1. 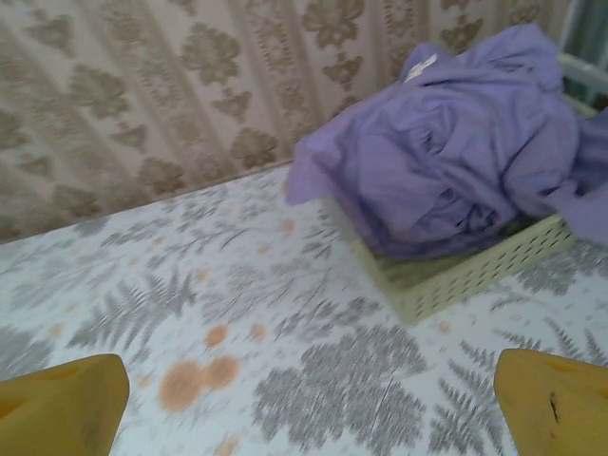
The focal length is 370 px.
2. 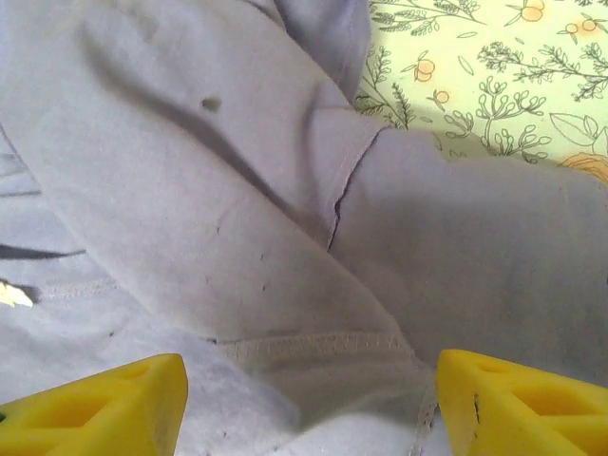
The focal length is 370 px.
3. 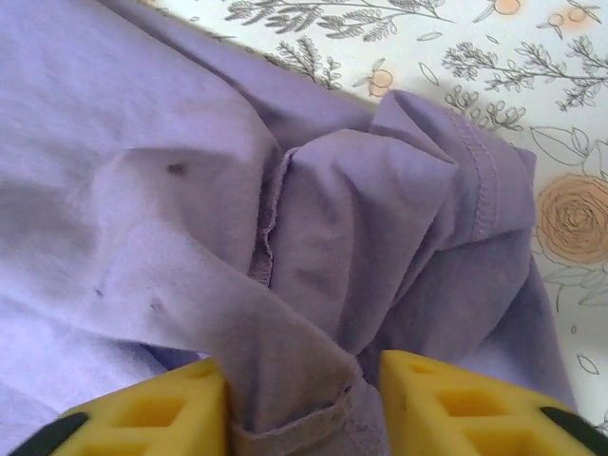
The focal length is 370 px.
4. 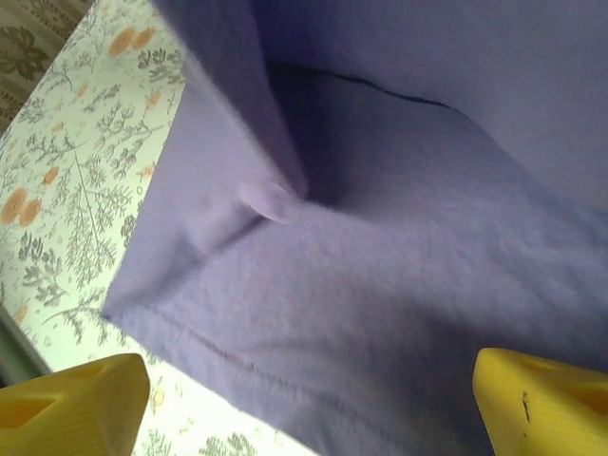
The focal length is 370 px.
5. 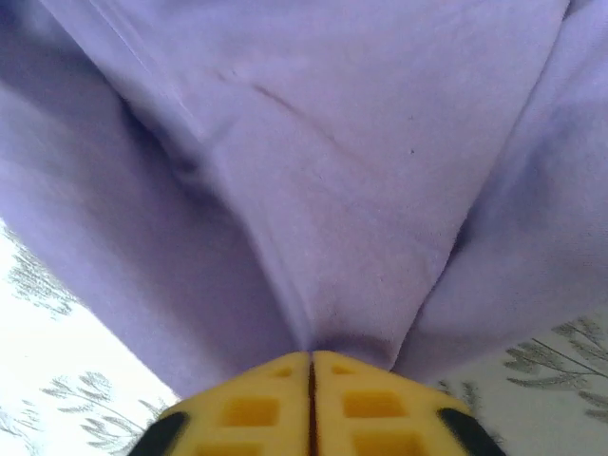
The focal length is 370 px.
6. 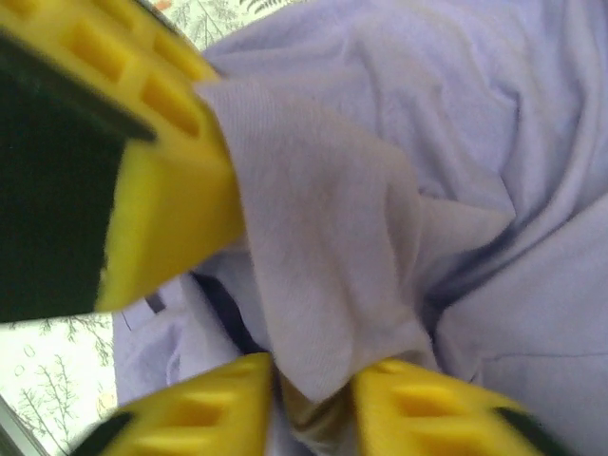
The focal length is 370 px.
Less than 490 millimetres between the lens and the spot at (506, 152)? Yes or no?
Yes.
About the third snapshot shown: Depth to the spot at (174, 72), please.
167 millimetres.
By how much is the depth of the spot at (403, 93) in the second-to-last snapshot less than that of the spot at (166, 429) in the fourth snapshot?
52 millimetres.
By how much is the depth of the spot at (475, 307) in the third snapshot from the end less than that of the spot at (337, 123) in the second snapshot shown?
34 millimetres.
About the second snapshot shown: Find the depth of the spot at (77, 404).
71 millimetres.
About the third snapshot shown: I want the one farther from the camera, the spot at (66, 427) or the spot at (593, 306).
The spot at (593, 306).
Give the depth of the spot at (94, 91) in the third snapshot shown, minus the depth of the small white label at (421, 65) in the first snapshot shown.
-190 millimetres.
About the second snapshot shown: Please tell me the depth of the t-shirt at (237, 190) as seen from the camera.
148 millimetres.
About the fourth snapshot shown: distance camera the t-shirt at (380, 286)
163 millimetres.
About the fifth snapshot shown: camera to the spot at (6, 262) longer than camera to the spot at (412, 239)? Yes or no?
Yes.
